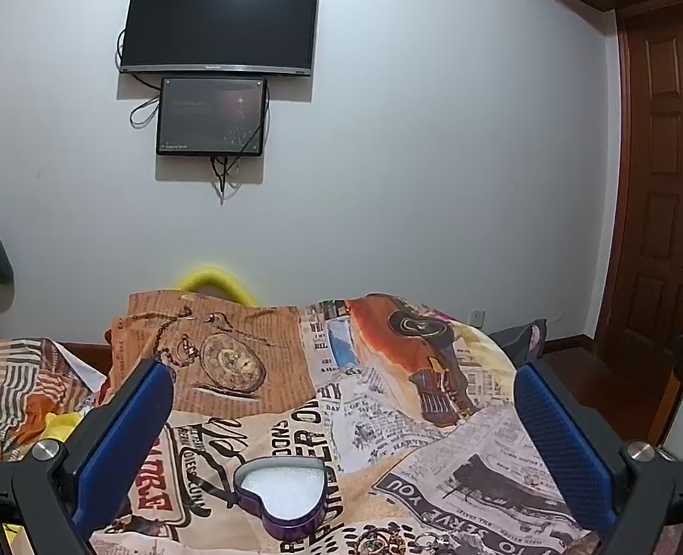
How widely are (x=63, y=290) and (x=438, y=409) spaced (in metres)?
1.518

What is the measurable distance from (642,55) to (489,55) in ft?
3.198

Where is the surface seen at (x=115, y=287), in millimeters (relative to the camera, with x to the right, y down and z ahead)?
(-907, 53, 1457)

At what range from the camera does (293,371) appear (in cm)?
79.6

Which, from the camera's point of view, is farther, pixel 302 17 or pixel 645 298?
pixel 645 298

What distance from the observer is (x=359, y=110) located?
1.522 metres

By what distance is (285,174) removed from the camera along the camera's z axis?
1.522 meters

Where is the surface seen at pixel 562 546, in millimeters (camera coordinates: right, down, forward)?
(196, 246, 267)

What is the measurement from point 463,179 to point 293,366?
49.47 inches

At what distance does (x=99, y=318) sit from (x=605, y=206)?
2.631 metres

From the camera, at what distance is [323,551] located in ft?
0.992

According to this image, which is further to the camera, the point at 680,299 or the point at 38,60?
the point at 680,299

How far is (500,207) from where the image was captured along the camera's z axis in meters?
1.797

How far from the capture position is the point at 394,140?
5.215 ft

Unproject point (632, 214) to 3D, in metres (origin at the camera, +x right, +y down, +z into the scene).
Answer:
(1.576, -0.310, 1.774)

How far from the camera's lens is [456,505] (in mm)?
357

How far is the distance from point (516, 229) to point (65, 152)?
6.674 ft

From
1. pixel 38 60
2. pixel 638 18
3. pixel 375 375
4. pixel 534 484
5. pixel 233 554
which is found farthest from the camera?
pixel 638 18

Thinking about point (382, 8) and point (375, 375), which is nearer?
point (375, 375)

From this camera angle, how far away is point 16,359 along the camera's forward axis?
0.810 meters

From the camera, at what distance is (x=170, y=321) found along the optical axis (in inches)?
28.46

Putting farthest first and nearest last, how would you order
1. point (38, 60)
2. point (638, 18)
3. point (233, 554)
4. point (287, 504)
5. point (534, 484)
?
point (638, 18), point (38, 60), point (534, 484), point (287, 504), point (233, 554)

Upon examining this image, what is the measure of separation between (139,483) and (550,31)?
235.5cm
